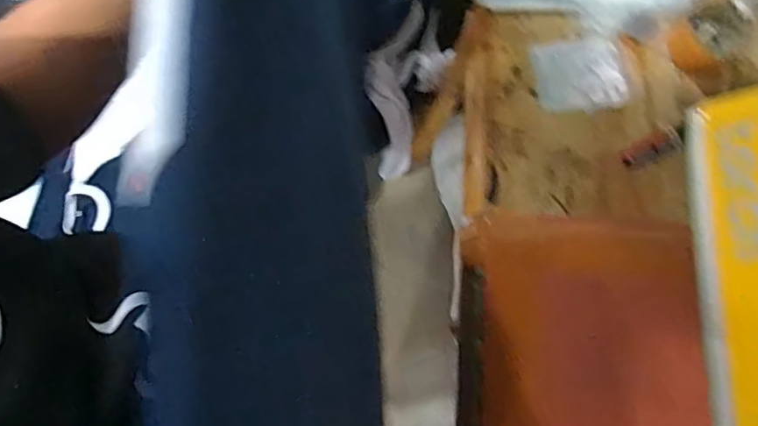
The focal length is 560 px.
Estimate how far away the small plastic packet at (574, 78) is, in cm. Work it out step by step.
Edges: (532, 75), (628, 75)
Physical size ≈ 12.1 cm
Apparent size = 628 - 532 = 96 px
Depth = focal length * physical size / apparent size = 560 * 12.1 / 96 = 70.6 cm
